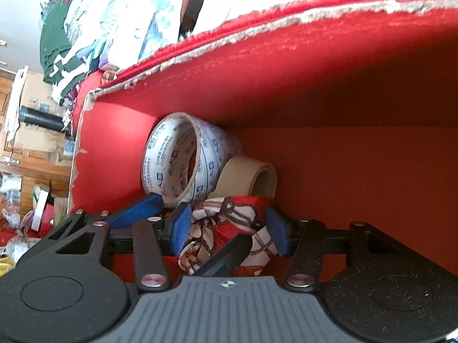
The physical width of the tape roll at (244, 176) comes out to 4.5 centimetres.
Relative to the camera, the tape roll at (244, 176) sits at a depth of 18.0 centimetres.
